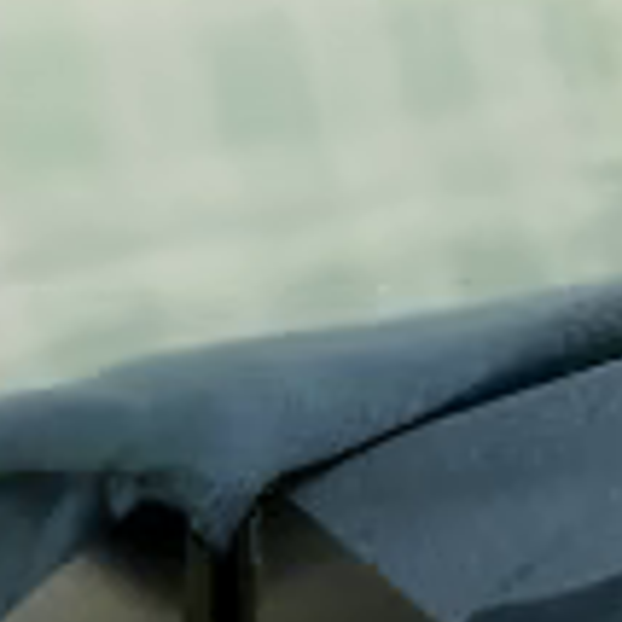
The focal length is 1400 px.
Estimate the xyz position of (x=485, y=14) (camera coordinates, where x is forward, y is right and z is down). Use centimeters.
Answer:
(47.7, 5.9, -10.1)

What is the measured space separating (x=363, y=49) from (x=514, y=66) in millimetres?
67

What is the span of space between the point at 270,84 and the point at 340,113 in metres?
0.027

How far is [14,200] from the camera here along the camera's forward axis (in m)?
0.357

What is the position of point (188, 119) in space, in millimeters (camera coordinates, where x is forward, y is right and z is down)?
(395, -35, -54)

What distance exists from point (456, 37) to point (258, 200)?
0.349 ft

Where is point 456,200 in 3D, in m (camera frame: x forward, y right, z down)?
(0.453, 0.047, -0.036)

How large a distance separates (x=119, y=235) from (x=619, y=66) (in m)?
0.226

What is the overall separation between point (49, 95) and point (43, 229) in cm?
3.7

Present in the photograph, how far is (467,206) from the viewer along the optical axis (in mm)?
455

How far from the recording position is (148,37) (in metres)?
0.391

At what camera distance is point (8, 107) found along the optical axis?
0.361m

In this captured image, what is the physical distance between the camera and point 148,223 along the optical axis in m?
0.380

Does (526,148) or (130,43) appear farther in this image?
(526,148)

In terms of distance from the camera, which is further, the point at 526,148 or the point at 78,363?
the point at 526,148

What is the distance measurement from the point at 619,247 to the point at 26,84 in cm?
22.8

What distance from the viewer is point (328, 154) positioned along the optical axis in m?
0.423

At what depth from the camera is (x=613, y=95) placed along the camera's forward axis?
20.06 inches

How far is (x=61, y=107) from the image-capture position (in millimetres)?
370

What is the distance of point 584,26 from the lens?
507 millimetres
